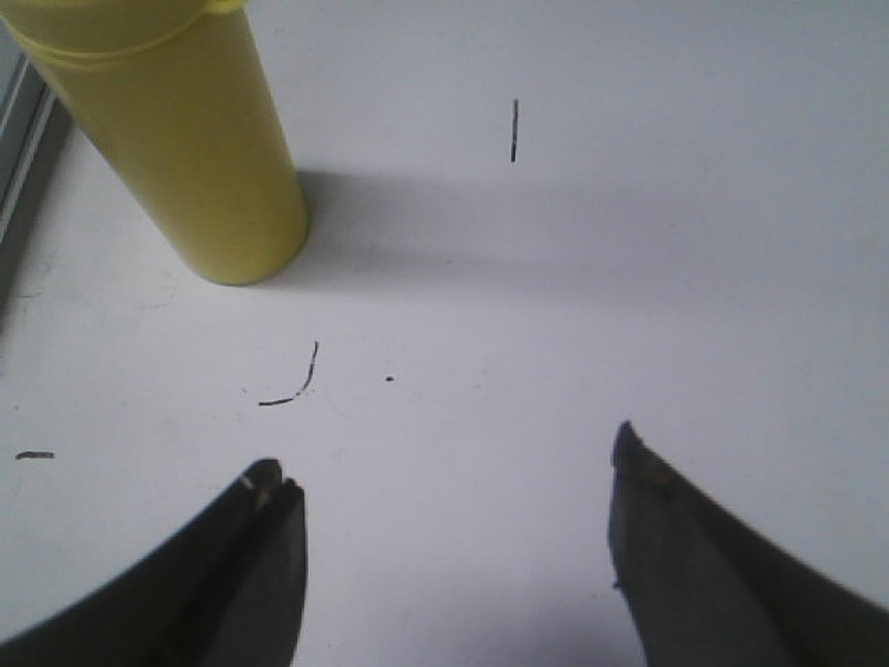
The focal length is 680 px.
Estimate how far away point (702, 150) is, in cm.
34.9
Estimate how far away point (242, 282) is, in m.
0.313
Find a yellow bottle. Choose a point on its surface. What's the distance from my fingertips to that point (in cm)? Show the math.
Where the fingertips would meet: pixel (457, 505), depth ≈ 11.7 cm
Yellow bottle: pixel (159, 77), depth ≈ 19.4 cm
Forward = object depth - fingertip depth = 19.4 - 11.7 = 7.7 cm
Right of the fingertips ≈ -8.2 cm
Down from the fingertips ≈ -10.0 cm
Distance = sqrt(forward^2 + right^2 + down^2) = sqrt(7.7^2 + (-8.2)^2 + (-10.0)^2) = 15.1 cm
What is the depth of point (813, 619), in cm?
6.6
